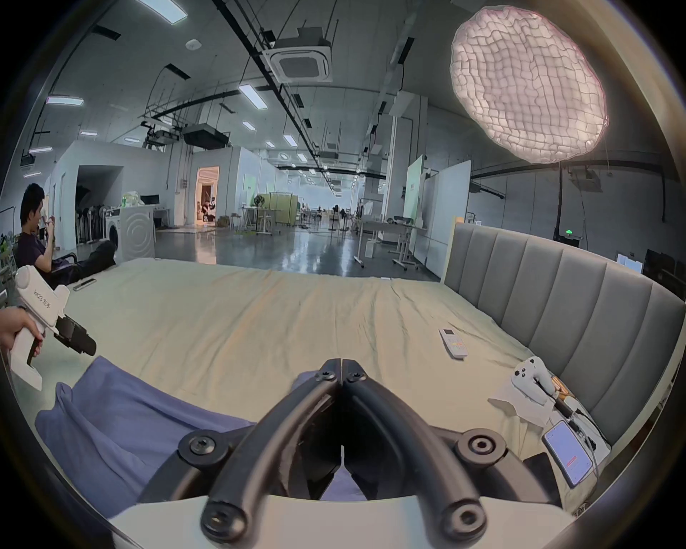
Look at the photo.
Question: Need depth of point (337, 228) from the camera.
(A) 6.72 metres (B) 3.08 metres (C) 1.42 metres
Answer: (A)

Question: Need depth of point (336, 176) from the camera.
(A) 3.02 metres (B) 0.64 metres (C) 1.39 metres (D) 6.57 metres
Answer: (D)

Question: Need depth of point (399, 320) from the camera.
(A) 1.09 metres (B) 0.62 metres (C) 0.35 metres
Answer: (B)

